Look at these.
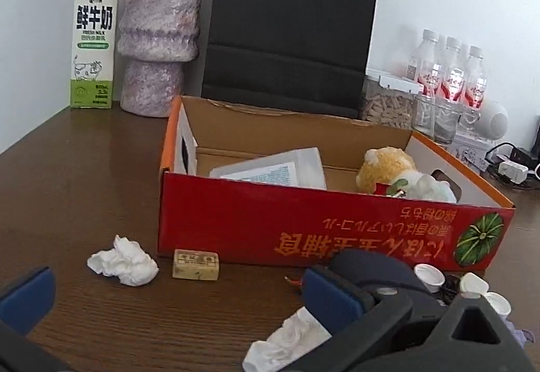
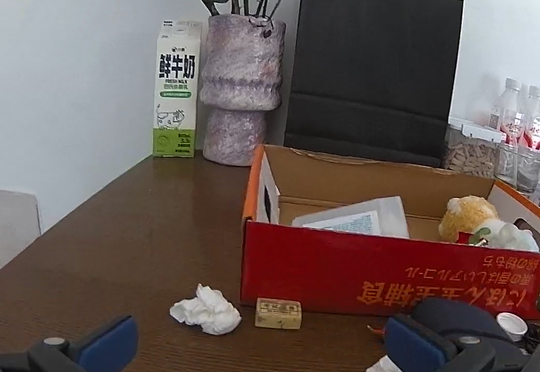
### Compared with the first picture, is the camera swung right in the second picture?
no

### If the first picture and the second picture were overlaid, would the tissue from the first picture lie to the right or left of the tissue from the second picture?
left

